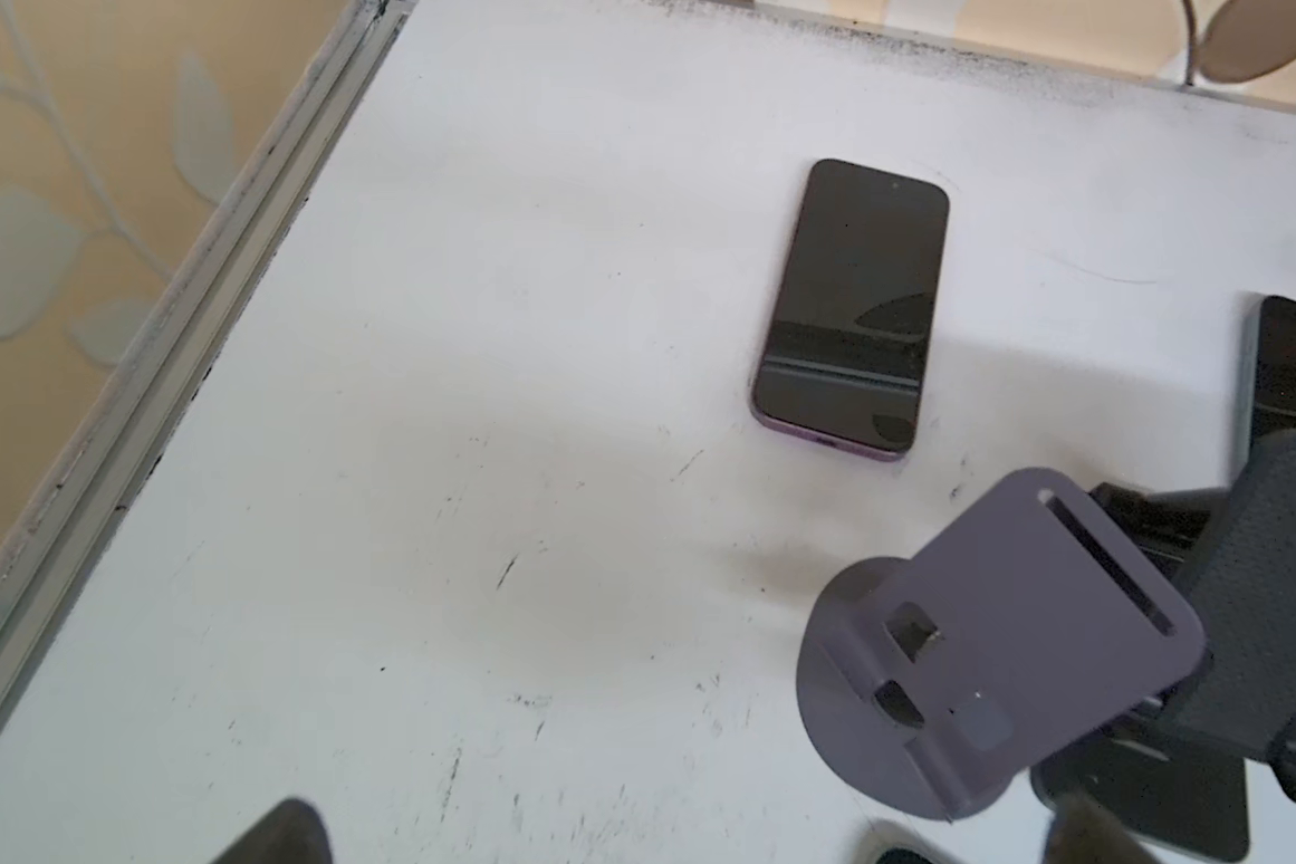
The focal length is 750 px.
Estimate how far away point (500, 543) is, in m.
0.287
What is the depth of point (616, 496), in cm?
29.8
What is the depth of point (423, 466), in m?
0.300
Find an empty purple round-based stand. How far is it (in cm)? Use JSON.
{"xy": [1011, 631], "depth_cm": 19.9}
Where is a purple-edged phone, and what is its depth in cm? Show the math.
Pixel: (850, 309)
Endpoints: (778, 289), (931, 327)
Size in the image = sqrt((931 - 778)**2 + (327 - 289)**2) = 158 px
True size ~ 7.0 cm
Depth = focal length * true size / size in the image = 750 * 7.0 / 158 = 33.2 cm
